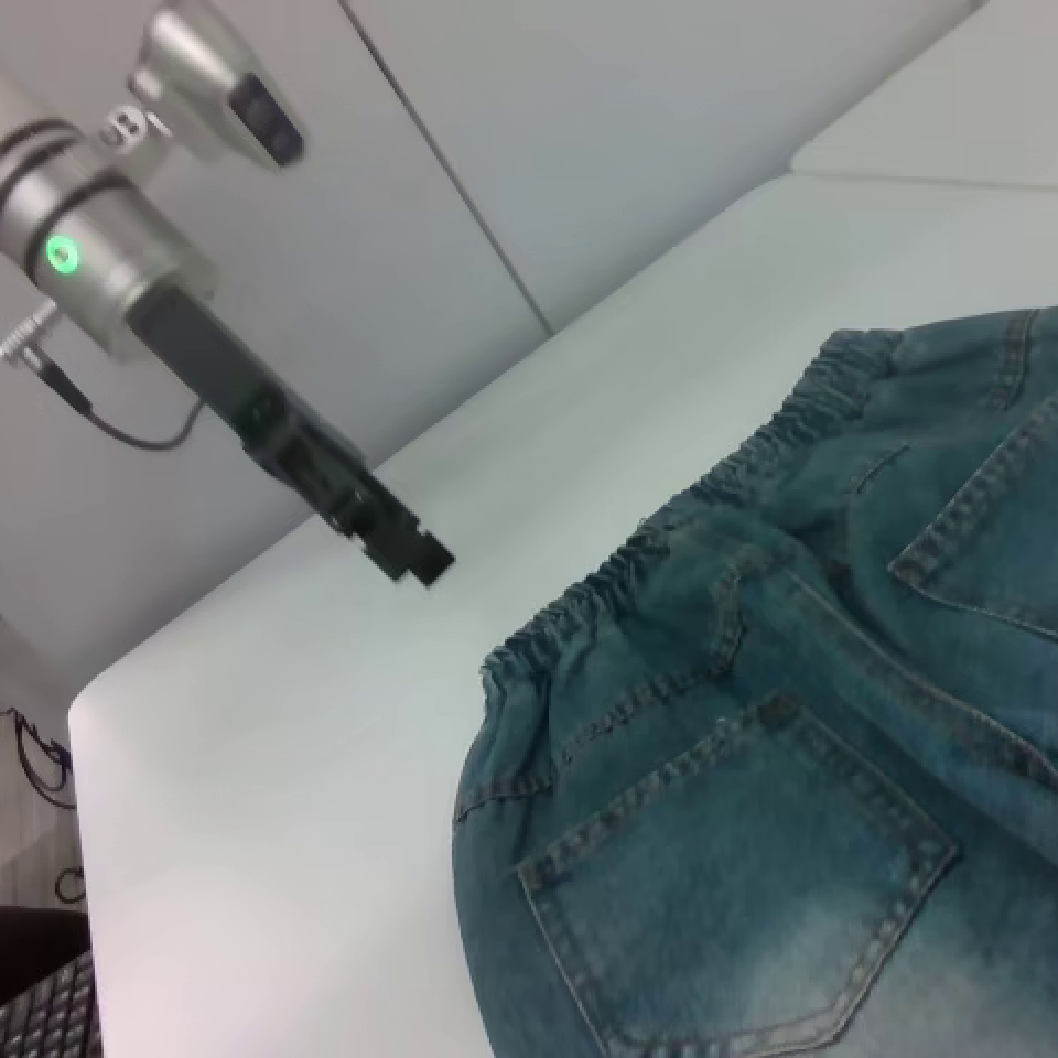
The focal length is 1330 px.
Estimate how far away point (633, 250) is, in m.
1.025
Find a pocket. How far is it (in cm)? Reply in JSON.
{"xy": [721, 915], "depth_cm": 42.6}
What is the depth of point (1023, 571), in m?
0.474
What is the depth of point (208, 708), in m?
0.789
